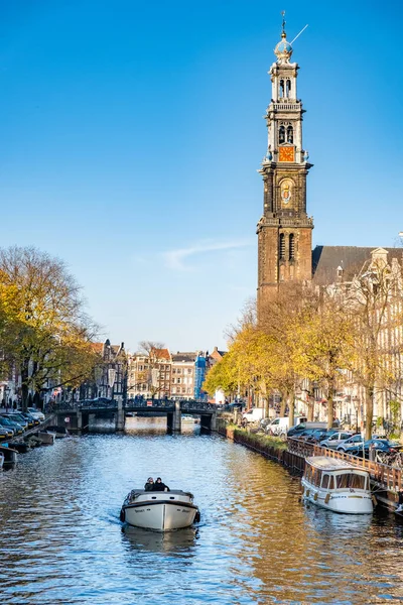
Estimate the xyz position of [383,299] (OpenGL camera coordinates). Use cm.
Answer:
(1509, 21, -6919)

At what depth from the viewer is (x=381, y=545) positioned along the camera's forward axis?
34.6m

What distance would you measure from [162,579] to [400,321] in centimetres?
3287

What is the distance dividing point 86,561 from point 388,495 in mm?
18146

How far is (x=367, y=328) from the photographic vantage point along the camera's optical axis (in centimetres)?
6231

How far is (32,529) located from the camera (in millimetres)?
36688

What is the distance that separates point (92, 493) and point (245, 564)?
1961 cm

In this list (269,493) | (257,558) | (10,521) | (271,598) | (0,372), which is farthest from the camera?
(0,372)

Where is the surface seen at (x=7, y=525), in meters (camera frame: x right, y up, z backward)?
(-8.70, -10.01, -37.41)

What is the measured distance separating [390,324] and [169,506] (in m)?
30.5

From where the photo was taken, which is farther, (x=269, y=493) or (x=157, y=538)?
(x=269, y=493)

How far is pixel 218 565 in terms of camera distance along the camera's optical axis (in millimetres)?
31141

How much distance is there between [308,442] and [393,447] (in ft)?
36.6

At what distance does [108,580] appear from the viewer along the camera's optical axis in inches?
1117

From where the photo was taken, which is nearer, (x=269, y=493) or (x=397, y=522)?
(x=397, y=522)

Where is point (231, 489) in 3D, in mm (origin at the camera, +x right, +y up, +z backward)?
(1868, -11745, -52406)

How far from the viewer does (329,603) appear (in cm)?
2573

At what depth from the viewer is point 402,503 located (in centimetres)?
3988

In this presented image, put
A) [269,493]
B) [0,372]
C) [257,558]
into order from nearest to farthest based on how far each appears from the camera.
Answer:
1. [257,558]
2. [269,493]
3. [0,372]

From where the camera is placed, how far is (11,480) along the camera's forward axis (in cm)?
5334

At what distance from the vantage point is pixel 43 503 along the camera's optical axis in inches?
1741

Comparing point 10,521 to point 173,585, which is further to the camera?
point 10,521

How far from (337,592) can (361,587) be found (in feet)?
3.84
